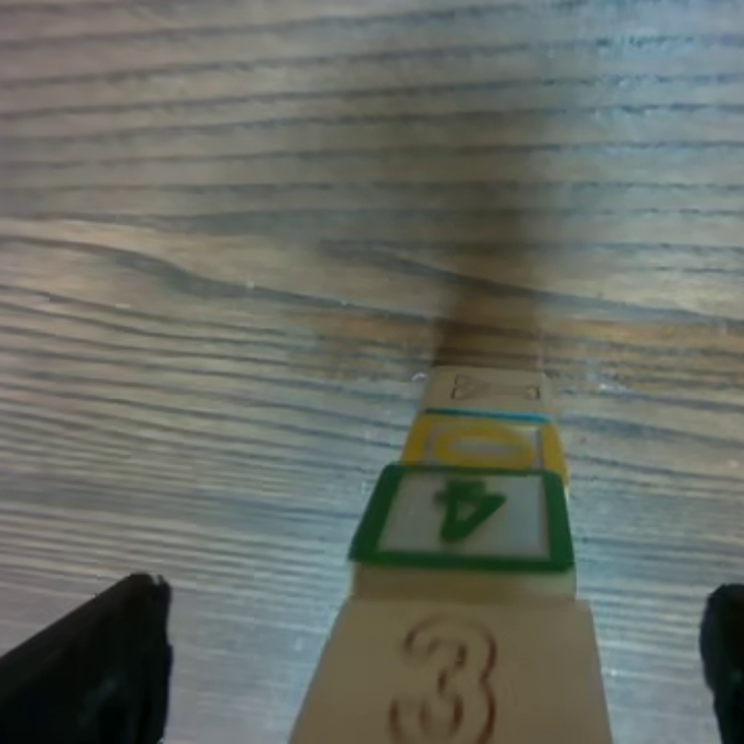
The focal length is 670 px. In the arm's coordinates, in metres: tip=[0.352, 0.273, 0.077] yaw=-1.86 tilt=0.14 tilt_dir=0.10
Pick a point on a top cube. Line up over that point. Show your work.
Top cube: at (509, 393)
Spot straight below the gripper: (453, 615)
Gap right in the image ≈ 0.010 m
Gap up in the image ≈ 0.010 m
Image right, in the arm's axes = (cos(yaw), sin(yaw)) = (cos(-1.86), sin(-1.86)) = (-0.285, -0.958)
Image up, in the arm's axes = (-sin(yaw), cos(yaw)) = (0.958, -0.285)
Move = gap right * image right + gap up * image up = 0.010 * (-0.285, -0.958) + 0.010 * (0.958, -0.285) = (0.007, -0.012) m
Target = tip + move = (0.352, 0.273) + (0.007, -0.012) = (0.359, 0.261) m
Length of the move = sqrt(0.007^2 + (-0.012)^2) = 0.014 m
Lined up already (within 0.02 m)? 0.014 < 0.02, so yes
